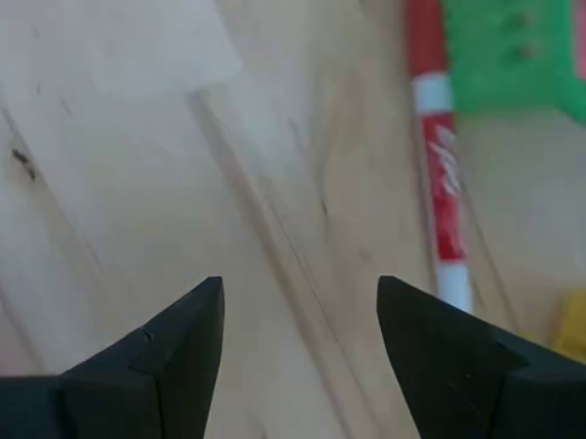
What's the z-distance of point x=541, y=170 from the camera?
14.6 centimetres
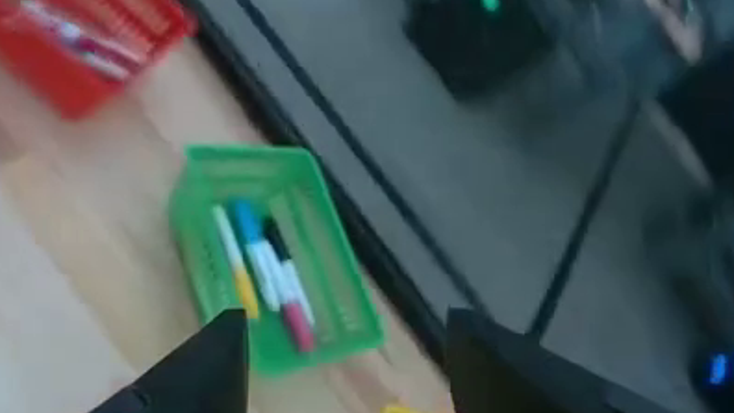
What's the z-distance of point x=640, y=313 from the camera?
321.9 centimetres
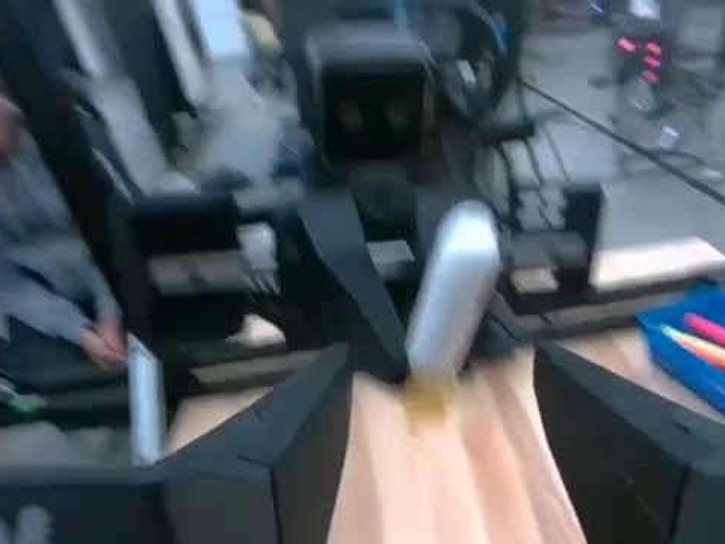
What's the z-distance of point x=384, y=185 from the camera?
19.9 centimetres
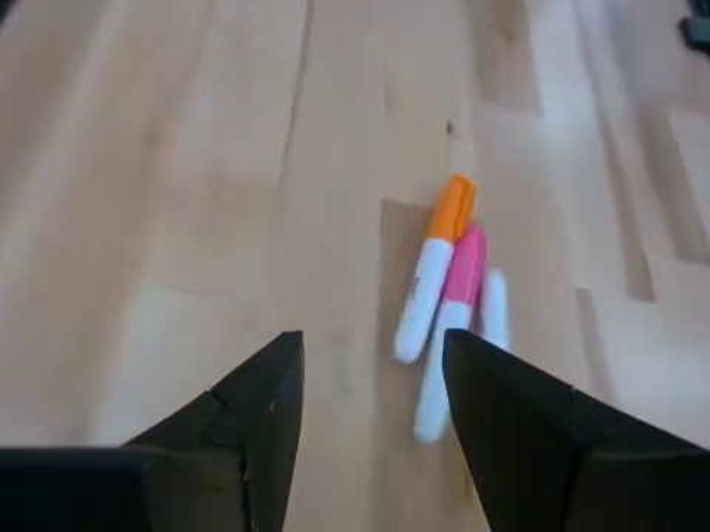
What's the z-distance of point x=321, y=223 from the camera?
19.2 centimetres
